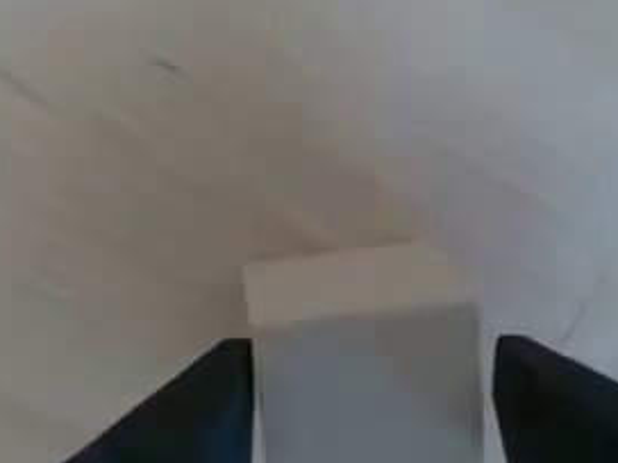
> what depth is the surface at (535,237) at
120mm
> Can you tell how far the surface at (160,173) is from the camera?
113mm
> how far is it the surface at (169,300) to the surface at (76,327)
15mm
